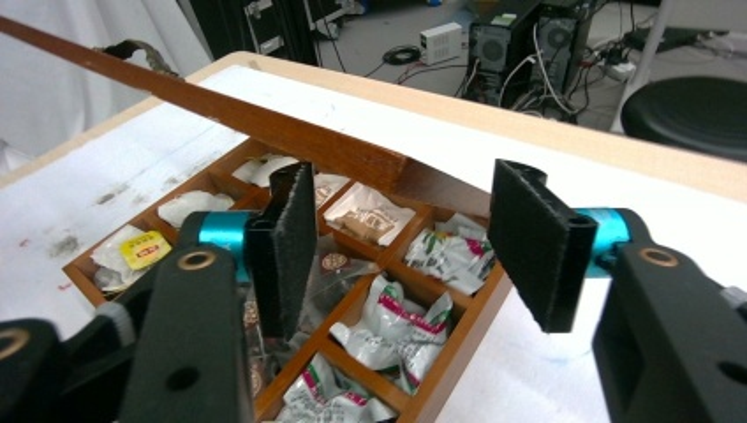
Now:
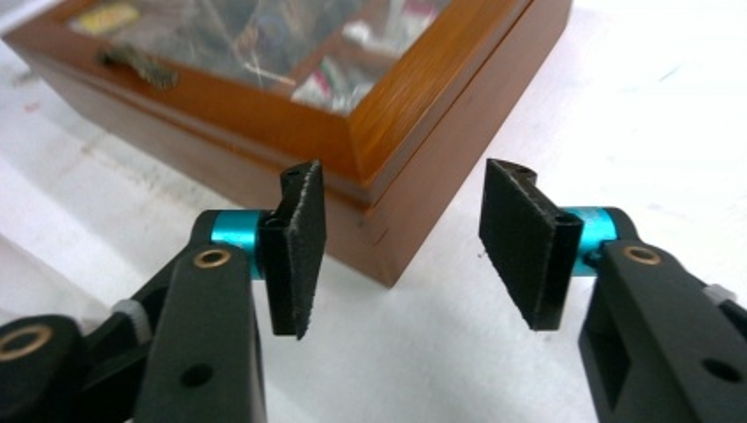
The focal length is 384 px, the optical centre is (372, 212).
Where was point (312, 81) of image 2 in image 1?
[300, 384]
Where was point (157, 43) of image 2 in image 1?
hidden
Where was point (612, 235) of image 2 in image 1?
on the gripper
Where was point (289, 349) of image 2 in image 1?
out of view
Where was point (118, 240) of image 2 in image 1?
out of view
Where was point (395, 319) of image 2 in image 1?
out of view
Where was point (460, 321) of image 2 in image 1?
out of view
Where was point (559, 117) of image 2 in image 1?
[502, 383]
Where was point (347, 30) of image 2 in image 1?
[332, 327]
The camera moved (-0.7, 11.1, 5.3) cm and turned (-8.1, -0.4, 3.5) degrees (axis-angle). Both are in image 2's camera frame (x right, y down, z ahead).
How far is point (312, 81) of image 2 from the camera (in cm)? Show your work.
Match in image 1: (300, 384)
Lens distortion: small
Without the rotation = (300, 384) rotated by (8.1, 0.4, -3.5) degrees = (315, 326)
Disparity in y = 326 - 81 = 245 px
Pixels from centre = 326 - 212 = 114 px
Depth = (focal length * move down - pixels from centre * move ahead) / disparity = (384 * 11.1 - 114 * 5.3) / 245 = (4262.4 - 604.2) / 245 = 3658.2 / 245 = 14.9 cm
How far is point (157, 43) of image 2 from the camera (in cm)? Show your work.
Match in image 1: hidden, so can't triangulate
Depth ~ 19.5 cm
